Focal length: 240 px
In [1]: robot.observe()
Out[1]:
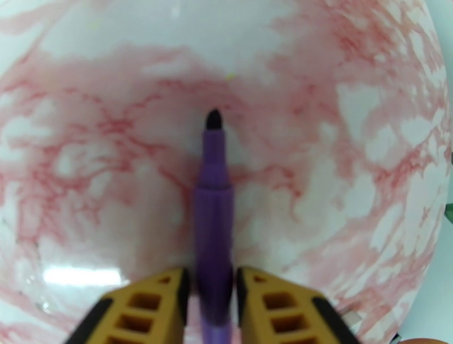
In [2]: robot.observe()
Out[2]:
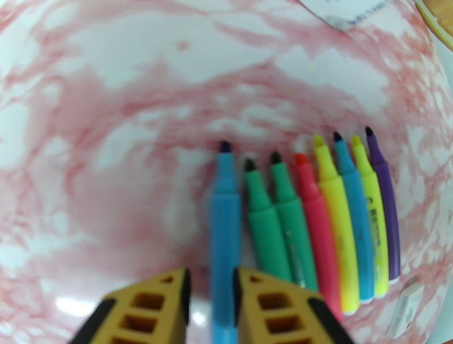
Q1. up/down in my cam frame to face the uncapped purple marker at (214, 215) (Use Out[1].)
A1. up

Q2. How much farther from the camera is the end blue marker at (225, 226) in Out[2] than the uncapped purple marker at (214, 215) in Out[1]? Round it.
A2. 3 centimetres

